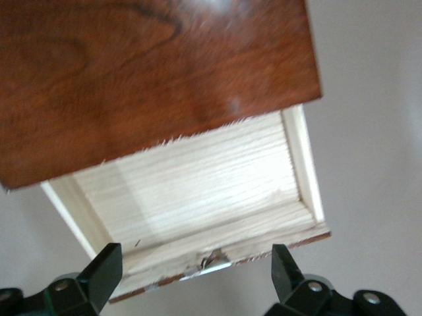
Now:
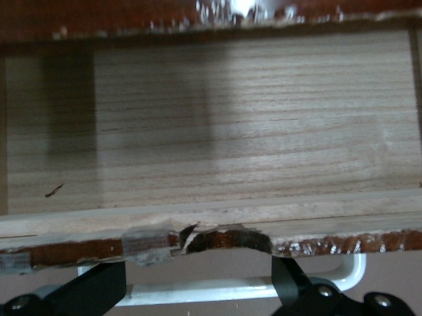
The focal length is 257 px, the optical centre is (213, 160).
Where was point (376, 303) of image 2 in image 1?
on the gripper
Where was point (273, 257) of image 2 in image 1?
on the gripper
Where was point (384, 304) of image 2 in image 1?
on the gripper
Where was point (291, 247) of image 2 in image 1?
moved
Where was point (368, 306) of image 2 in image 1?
on the gripper
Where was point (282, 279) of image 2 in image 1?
on the gripper
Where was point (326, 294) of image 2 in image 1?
on the gripper
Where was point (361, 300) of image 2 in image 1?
on the gripper
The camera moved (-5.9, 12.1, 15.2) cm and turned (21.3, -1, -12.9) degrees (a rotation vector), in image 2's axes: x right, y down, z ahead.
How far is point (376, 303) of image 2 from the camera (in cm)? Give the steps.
Same point in image 1: it moves with the camera, so can't triangulate
Depth ≈ 9.3 cm
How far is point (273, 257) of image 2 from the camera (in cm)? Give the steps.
Same point in image 1: it moves with the camera, so can't triangulate
Depth ≈ 15.2 cm
